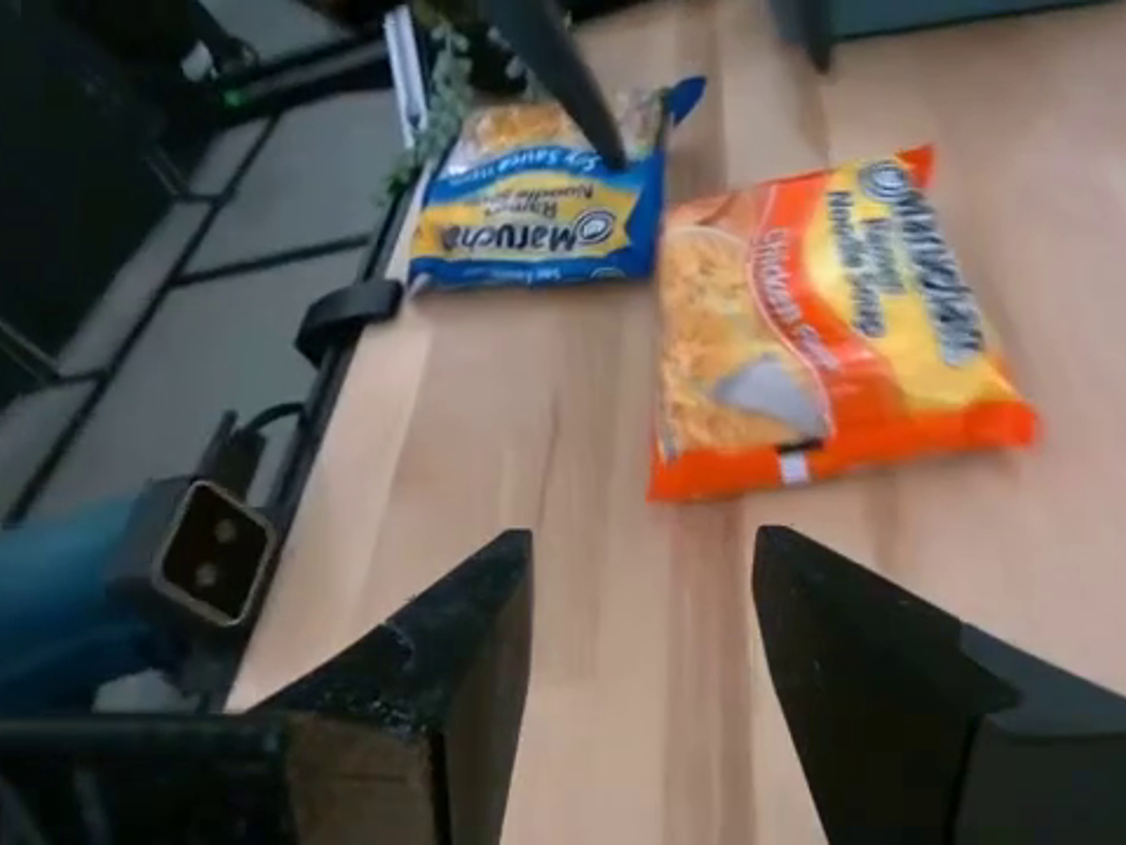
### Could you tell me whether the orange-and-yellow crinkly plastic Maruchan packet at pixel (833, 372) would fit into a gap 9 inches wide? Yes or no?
yes

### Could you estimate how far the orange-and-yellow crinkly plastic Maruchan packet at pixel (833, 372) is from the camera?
approx. 23.2 centimeters

